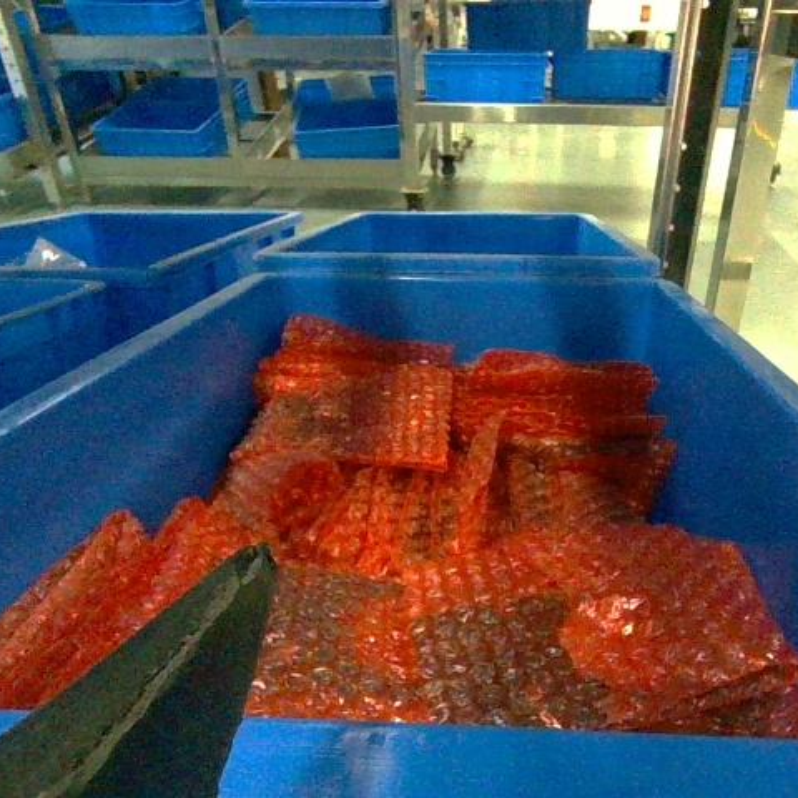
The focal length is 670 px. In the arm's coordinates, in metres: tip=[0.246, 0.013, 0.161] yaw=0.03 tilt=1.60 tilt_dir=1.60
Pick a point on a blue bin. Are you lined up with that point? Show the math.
Blue bin: pixel (135, 431)
Where the gripper would land if lowered straight down: (522, 766)
Error right in the picture ≈ -0.191 m
Error up in the picture ≈ 0.218 m
Picture right, in the arm's axes = (cos(yaw), sin(yaw)) = (cos(0.03), sin(0.03)) = (1.000, 0.030)
Picture up, in the arm's axes = (-sin(yaw), cos(yaw)) = (-0.030, 1.000)
Move = error right * picture right + error up * picture up = -0.191 * (1.000, 0.030) + 0.218 * (-0.030, 1.000) = (-0.198, 0.212) m
New position = tip + move = (0.246, 0.013) + (-0.198, 0.212) = (0.048, 0.225) m
Distance to move = sqrt((-0.198)^2 + 0.212^2) = 0.290 m
Lined up (within 0.02 m)? 0.290 >= 0.02, so no
